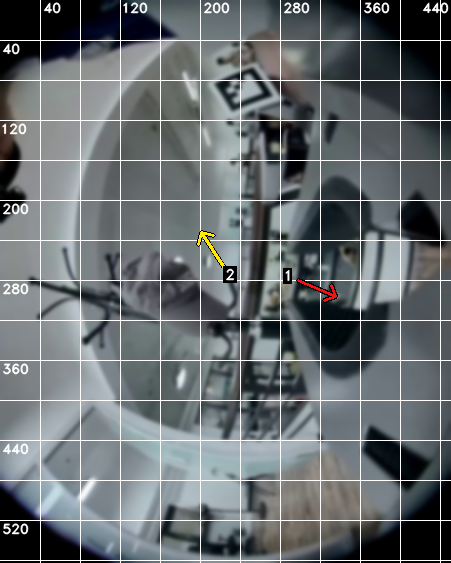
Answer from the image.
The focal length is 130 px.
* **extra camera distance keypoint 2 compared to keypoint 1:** 1.59 metres
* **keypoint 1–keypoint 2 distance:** 5.77 metres
